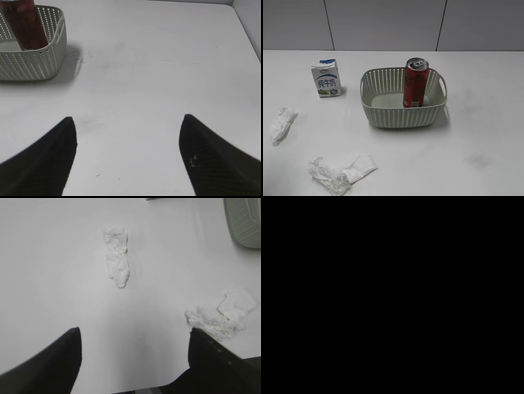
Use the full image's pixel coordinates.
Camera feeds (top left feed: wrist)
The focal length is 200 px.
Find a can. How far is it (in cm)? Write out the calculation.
Pixel: (26, 24)
Edges: (11, 27), (39, 17)
Size in the image = sqrt((39 - 11)**2 + (27 - 17)**2) = 30 px
Real size ~ 5.0 cm
Depth = focal length * real size / size in the image = 200 * 5.0 / 30 = 33.3 cm
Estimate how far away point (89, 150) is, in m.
0.319
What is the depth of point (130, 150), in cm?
31.9
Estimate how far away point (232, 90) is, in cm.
40.2
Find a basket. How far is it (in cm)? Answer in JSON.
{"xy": [36, 62], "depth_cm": 33.8}
